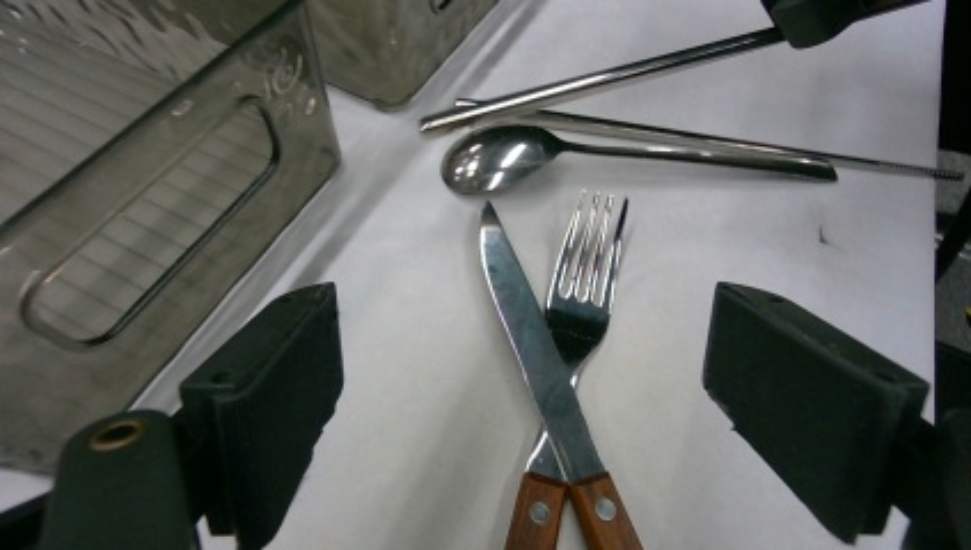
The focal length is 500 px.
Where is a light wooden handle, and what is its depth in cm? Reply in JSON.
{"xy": [534, 525], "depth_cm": 14.0}
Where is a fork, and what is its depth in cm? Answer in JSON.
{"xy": [587, 260], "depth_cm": 19.7}
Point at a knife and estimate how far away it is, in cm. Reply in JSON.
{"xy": [591, 489], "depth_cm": 14.5}
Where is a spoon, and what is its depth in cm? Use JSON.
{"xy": [500, 154], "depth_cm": 21.6}
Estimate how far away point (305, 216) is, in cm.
20.2
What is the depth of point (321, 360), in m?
0.088
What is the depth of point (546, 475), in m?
0.150
